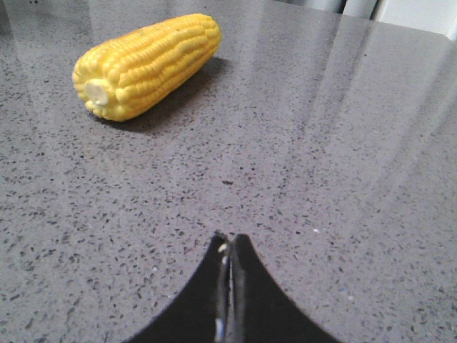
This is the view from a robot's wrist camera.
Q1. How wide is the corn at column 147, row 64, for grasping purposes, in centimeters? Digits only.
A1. 4.7

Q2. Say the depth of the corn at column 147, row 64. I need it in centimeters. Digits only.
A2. 22.4

